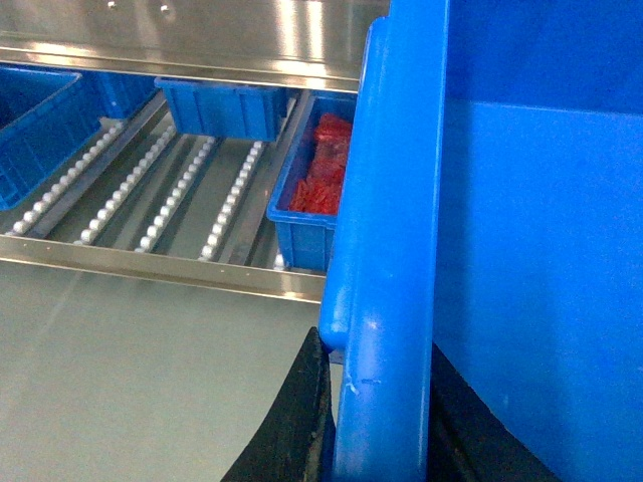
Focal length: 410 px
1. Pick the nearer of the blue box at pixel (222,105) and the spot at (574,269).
The spot at (574,269)
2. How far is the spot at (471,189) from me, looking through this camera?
26.3 cm
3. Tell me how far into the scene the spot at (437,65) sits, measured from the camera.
9.5 cm
